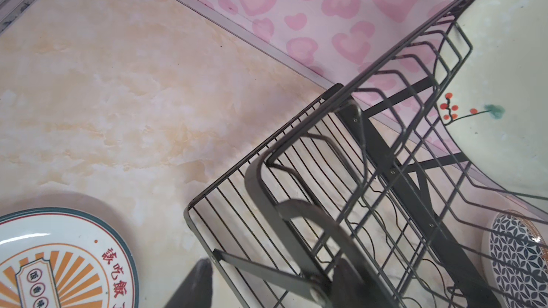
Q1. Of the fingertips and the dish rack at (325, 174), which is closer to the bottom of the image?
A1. the fingertips

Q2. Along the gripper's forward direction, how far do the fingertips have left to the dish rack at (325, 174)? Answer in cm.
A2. 25.9cm

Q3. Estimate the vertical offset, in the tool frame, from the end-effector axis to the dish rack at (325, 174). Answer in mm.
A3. down: 148mm

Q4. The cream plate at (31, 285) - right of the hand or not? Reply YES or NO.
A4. NO

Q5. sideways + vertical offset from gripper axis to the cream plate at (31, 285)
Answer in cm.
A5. left: 22.6cm, then down: 14.2cm

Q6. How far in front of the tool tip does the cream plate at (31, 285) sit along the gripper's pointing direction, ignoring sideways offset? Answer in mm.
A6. 87mm

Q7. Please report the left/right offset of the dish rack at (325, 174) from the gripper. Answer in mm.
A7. right: 86mm

